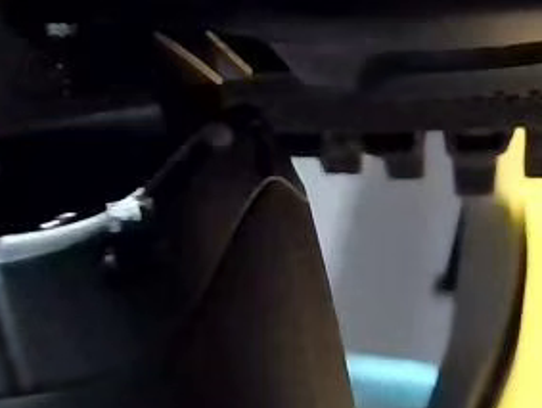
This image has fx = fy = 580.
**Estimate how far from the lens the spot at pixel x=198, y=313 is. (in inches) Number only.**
2.0

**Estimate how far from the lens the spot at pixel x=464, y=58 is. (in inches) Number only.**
2.6

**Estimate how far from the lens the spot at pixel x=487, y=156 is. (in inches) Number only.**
4.5

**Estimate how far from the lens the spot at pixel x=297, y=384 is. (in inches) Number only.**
2.6

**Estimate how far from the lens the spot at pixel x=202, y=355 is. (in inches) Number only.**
2.0

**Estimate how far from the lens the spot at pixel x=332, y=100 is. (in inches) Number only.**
3.8

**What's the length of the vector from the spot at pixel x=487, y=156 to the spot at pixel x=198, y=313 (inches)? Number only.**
3.3

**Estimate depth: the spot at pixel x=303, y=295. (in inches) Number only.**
2.8

